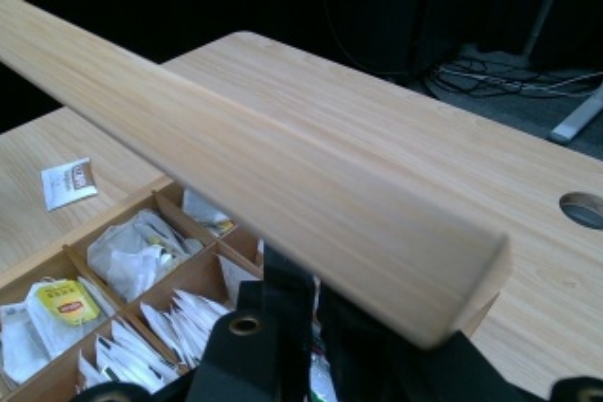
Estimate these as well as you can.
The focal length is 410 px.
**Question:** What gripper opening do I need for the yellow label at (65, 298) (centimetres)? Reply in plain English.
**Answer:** The true width of the yellow label at (65, 298) is 2.4 centimetres.

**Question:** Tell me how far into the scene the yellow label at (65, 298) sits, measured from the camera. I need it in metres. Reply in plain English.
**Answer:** The estimated depth of the yellow label at (65, 298) from the camera is 0.247 metres.

